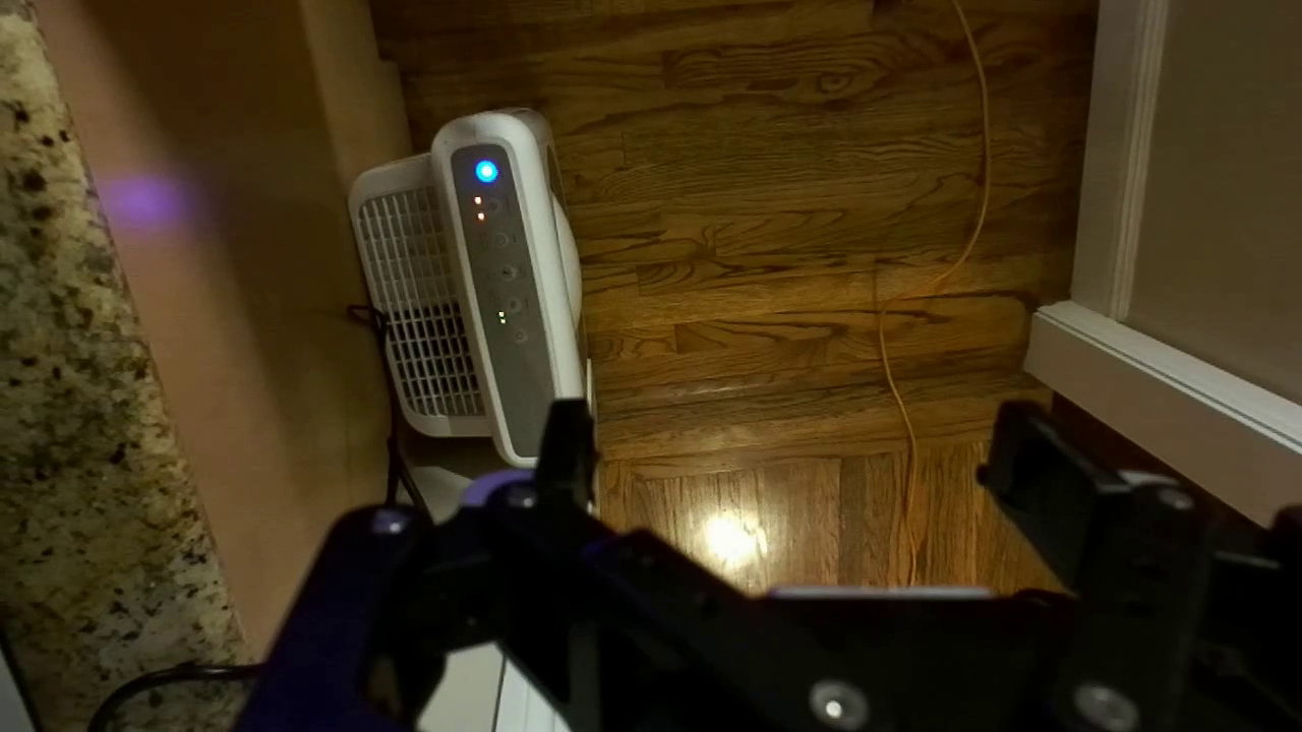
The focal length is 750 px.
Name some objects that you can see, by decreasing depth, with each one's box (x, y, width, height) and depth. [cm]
black power cord: [347, 305, 82, 208], 90.5 cm
white air purifier: [349, 109, 243, 358], 81.2 cm
black power cord: [87, 662, 175, 70], 43.6 cm

